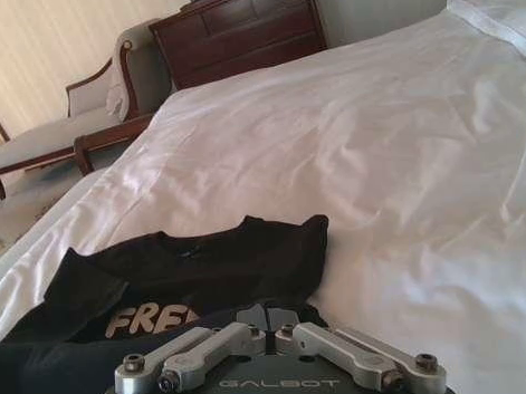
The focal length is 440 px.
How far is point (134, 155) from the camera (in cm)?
131.3
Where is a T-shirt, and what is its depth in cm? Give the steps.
Pixel: (156, 281)
Edge pixels: (42, 302), (324, 255)
Apparent span = √((324 - 42)² + (302 - 255)²) = 286 px
True span ≈ 40.8 cm
Distance from the camera = focal length · true span / apparent span = 440 · 40.8 / 286 = 62.8 cm
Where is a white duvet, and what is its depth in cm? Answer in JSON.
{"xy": [450, 157], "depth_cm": 66.0}
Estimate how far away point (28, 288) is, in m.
0.795
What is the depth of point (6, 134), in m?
4.365
